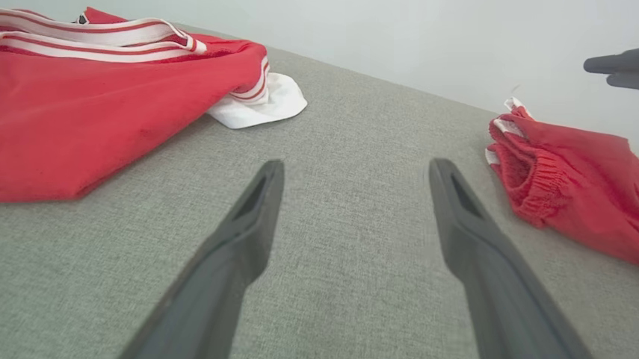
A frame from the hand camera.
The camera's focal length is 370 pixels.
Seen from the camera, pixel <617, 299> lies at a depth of 232 millimeters.
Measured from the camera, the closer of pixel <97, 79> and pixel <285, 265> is pixel <285, 265>.
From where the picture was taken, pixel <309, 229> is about 234 millimeters away.
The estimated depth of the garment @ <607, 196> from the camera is 248 millimeters.
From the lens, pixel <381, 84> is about 450 millimeters away.
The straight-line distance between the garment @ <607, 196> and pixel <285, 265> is 237 millimeters.
